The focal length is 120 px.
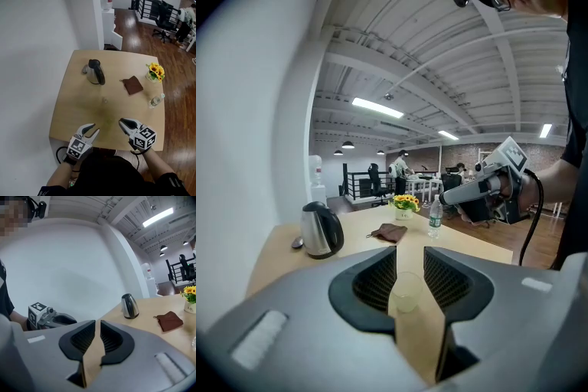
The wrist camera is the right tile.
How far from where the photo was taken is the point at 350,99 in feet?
8.026

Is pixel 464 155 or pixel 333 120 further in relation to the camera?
pixel 464 155

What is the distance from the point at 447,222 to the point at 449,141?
3.945 meters

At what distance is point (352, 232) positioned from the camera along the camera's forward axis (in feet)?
2.106

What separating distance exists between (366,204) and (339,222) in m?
3.243

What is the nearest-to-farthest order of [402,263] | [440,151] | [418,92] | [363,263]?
1. [363,263]
2. [402,263]
3. [418,92]
4. [440,151]

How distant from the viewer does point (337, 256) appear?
17.80 inches

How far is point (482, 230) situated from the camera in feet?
6.160

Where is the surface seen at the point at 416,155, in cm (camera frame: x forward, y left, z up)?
(542.8, -116.7, 199.9)

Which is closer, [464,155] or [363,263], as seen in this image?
[363,263]

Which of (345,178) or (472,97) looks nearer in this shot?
(472,97)

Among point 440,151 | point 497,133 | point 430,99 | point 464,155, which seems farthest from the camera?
point 440,151

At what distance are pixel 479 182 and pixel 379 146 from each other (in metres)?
6.072

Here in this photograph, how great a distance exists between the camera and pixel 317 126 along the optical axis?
3.668 meters

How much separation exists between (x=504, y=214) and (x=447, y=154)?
5369 millimetres

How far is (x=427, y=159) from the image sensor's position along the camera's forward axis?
16.893 feet

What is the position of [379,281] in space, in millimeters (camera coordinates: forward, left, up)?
(79, 11, -66)

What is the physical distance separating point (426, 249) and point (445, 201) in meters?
0.115

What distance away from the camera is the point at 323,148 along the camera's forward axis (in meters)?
5.014

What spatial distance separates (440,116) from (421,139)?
1867 mm

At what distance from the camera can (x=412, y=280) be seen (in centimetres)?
33.3

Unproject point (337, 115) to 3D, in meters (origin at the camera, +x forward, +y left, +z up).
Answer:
(3.409, 1.974, 2.747)

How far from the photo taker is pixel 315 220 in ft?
1.330
